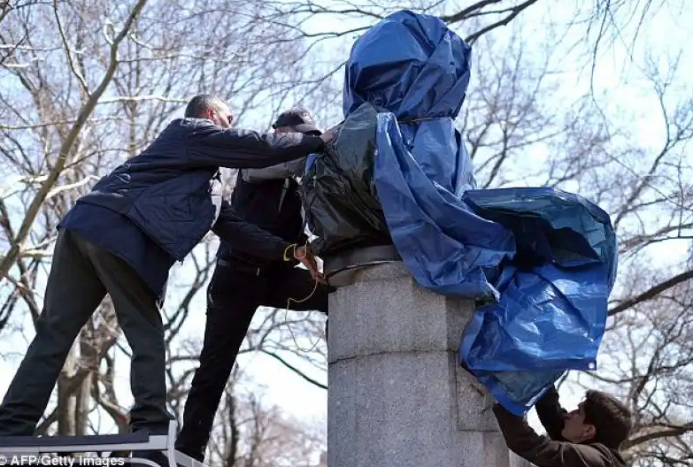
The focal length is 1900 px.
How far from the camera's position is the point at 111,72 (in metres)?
22.6

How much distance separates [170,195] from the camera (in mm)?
8523

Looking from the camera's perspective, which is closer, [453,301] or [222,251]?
[453,301]

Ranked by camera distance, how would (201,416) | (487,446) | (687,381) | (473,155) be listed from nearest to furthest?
(487,446), (201,416), (687,381), (473,155)

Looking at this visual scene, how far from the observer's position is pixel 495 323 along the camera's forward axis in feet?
28.3

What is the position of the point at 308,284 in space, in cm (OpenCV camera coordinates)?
(-21, 28, 1061)

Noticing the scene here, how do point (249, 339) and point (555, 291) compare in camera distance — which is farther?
point (249, 339)

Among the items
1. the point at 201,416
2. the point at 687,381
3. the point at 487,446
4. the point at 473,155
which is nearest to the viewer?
the point at 487,446

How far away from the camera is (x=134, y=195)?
333 inches

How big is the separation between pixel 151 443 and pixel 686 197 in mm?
17833

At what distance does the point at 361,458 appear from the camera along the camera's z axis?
8673 millimetres

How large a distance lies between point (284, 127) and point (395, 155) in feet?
5.79

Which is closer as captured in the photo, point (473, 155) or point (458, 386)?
point (458, 386)

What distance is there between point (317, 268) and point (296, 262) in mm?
622

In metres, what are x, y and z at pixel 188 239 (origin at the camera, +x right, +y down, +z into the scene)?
(-0.70, 0.03, 8.41)

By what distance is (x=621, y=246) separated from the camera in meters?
25.7

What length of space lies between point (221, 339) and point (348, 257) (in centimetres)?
149

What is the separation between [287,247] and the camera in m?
9.65

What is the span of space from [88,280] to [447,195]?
66.4 inches

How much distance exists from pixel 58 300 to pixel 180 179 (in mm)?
780

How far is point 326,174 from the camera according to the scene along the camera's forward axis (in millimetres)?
9476

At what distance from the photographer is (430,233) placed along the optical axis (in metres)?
8.67

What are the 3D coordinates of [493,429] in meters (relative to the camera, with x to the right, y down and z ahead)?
(0.67, 0.89, 8.60)
